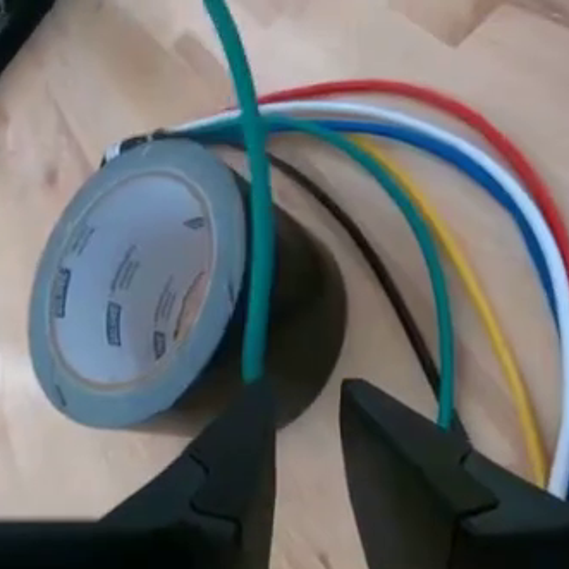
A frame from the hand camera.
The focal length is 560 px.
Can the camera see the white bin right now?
no

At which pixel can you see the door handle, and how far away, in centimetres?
not in the image

